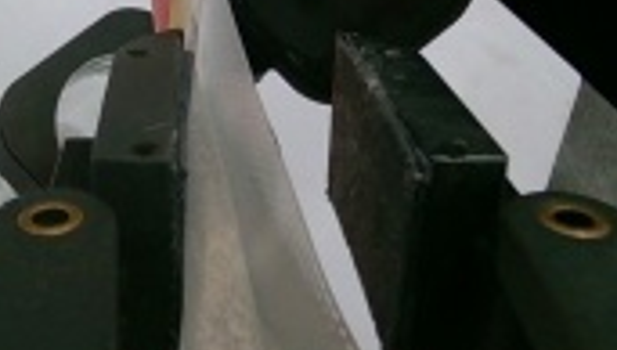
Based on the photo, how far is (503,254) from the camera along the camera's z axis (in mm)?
79

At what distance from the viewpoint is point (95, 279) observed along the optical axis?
0.065 meters

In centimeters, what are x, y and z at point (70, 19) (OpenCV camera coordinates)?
(-10.2, -6.6, 32.1)

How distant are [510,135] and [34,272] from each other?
0.409 meters

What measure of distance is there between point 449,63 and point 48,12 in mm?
228

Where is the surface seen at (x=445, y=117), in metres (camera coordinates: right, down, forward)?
(0.015, -0.007, 0.090)

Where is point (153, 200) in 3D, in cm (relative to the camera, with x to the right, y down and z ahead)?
(-1.6, 0.3, 7.9)

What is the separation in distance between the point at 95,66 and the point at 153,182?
161 mm

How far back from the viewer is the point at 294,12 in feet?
0.768

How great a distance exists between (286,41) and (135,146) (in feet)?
0.541

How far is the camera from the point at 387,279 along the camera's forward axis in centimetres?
9.0

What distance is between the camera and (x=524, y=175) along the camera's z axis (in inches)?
17.49

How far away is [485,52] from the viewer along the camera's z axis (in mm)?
469

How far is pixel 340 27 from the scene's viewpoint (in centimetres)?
23.0

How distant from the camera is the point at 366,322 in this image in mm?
346

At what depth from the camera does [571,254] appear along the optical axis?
0.244ft
